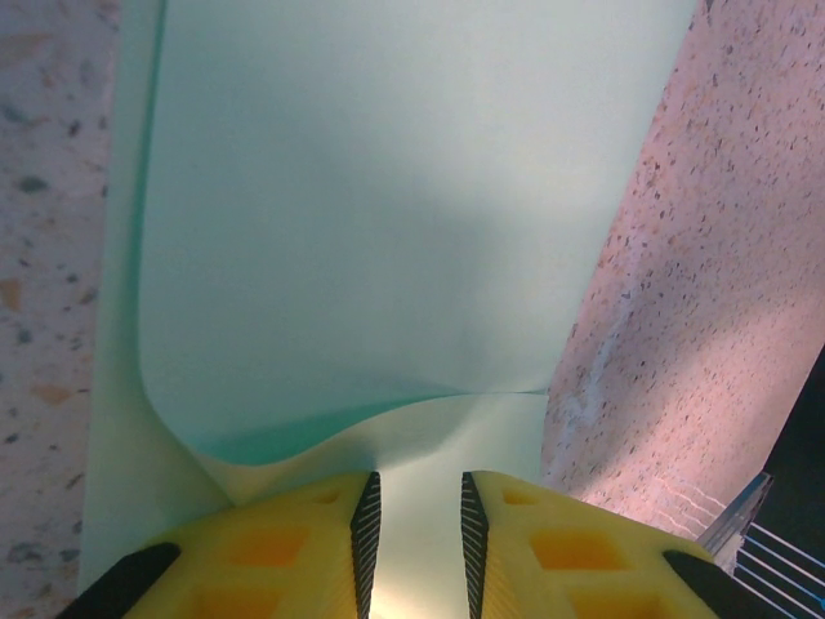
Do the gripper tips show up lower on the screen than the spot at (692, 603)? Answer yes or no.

no

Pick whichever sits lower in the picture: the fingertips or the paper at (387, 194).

the fingertips

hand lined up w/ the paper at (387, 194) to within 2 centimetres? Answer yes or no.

no

